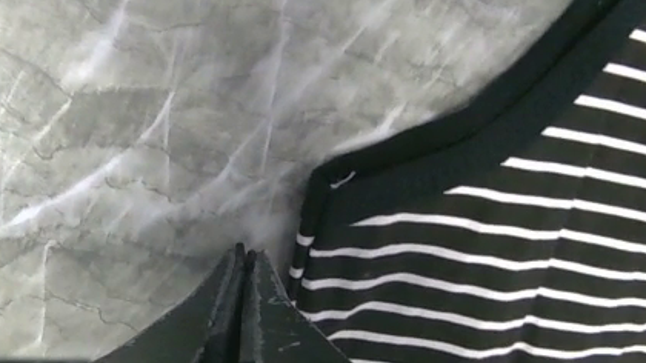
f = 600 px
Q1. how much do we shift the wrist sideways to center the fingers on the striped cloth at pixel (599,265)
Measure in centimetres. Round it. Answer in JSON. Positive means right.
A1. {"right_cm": 11}

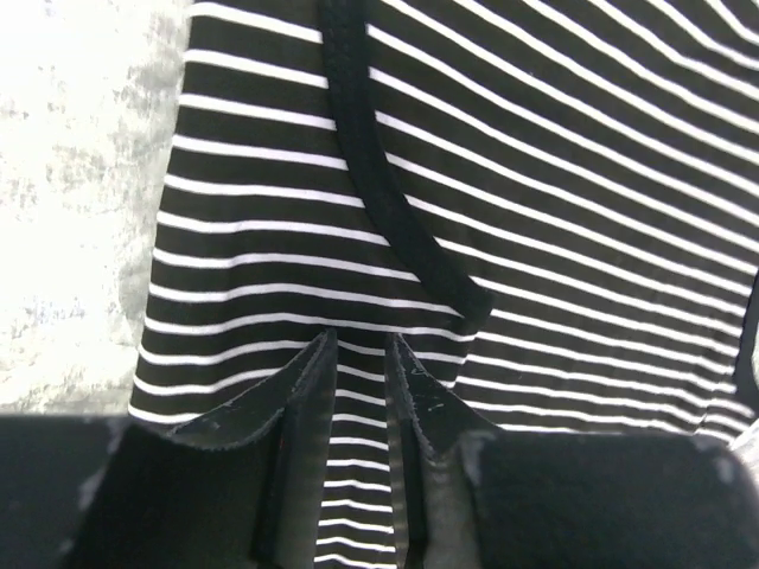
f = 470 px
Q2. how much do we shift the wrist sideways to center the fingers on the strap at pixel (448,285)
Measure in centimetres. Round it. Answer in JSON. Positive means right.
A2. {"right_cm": 3}

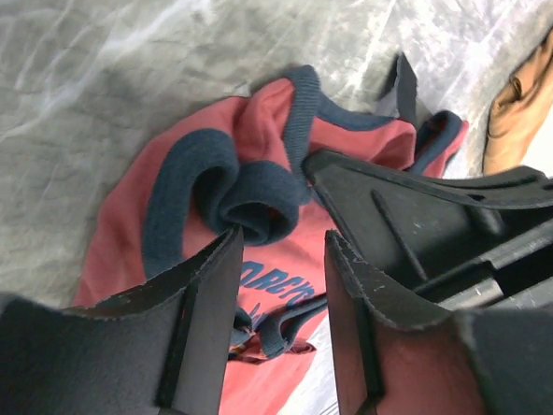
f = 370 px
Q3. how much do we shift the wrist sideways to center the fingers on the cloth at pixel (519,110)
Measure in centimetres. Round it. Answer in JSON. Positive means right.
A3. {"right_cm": 27}

